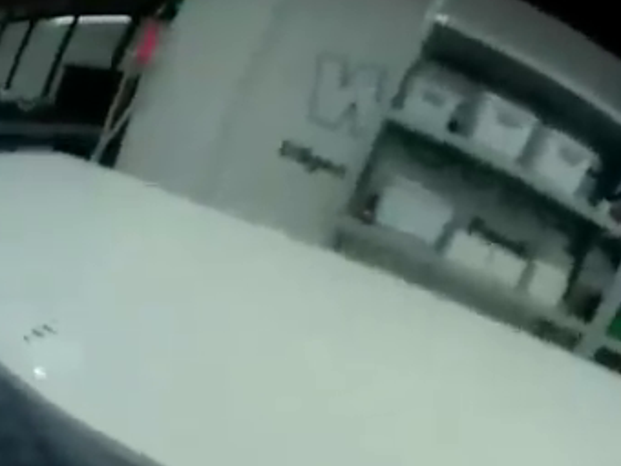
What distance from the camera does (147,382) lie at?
15.1 cm

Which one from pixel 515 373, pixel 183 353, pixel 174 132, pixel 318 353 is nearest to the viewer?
pixel 183 353

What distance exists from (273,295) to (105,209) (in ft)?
0.587

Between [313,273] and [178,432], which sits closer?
[178,432]

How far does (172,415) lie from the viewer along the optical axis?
138 mm

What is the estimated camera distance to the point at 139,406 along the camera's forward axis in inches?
5.36

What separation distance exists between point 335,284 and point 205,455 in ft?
0.670

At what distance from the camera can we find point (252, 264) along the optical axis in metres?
0.301

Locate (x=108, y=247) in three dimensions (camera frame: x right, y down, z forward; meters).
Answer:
(-0.145, 0.003, 0.252)

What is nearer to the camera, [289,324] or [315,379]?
[315,379]

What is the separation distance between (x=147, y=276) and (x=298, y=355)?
0.364ft

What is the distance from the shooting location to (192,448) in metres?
0.126

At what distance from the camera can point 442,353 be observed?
258 millimetres

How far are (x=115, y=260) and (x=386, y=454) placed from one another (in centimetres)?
20.5

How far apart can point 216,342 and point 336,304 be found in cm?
11.2

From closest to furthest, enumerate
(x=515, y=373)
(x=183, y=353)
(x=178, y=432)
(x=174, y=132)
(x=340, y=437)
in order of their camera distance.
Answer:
(x=178, y=432) → (x=340, y=437) → (x=183, y=353) → (x=515, y=373) → (x=174, y=132)

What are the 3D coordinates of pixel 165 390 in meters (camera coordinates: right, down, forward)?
(-0.066, 0.063, 0.150)

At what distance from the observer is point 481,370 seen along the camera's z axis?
9.85 inches

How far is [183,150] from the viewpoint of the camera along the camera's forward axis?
0.879 m

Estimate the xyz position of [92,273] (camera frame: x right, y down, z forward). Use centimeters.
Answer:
(-13.8, 1.7, 21.6)

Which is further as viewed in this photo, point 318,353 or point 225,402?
point 318,353

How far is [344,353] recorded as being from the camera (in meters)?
0.220
